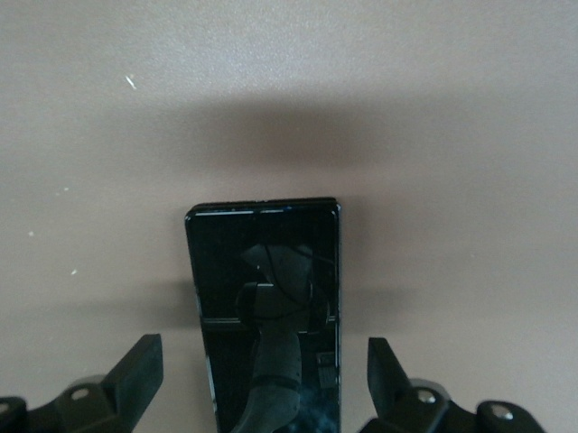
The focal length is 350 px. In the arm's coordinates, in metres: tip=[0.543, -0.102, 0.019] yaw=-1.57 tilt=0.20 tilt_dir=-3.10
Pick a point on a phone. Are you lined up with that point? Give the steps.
Phone: pixel (261, 270)
Spot straight below the gripper: (269, 330)
Gap right in the image ≈ -0.003 m
Gap up in the image ≈ 0.033 m
Image right, in the arm's axes = (cos(yaw), sin(yaw)) = (cos(-1.57), sin(-1.57)) = (0.001, -1.000)
Image up, in the arm's axes = (-sin(yaw), cos(yaw)) = (1.000, 0.001)
Move = gap right * image right + gap up * image up = -0.003 * (0.001, -1.000) + 0.033 * (1.000, 0.001) = (0.033, 0.003) m
Goal = tip + move = (0.543, -0.102) + (0.033, 0.003) = (0.576, -0.099) m
Distance to move = sqrt(0.033^2 + 0.003^2) = 0.033 m
Lined up (within 0.02 m)? 0.033 >= 0.02, so no
